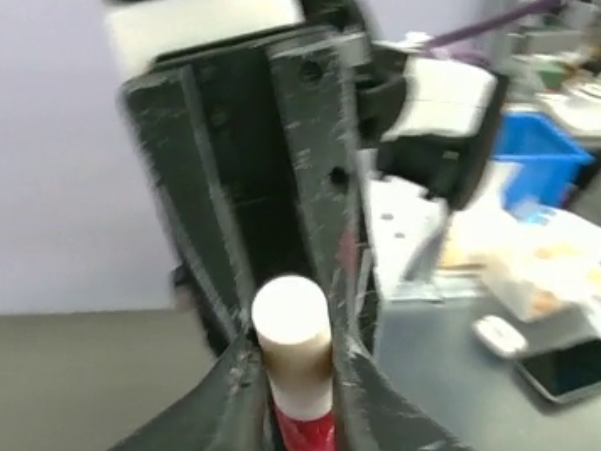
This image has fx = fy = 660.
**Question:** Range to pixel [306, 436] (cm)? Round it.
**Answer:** It's about 16 cm away.

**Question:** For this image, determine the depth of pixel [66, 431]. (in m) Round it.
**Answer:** The camera is 0.65 m from pixel [66, 431].

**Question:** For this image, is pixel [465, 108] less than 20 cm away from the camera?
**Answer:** No

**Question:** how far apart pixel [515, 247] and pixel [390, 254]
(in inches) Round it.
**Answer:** Looks like 18 in.

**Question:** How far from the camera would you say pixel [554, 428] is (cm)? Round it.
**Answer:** Somewhere near 73 cm.

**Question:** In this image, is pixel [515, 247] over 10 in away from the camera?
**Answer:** Yes

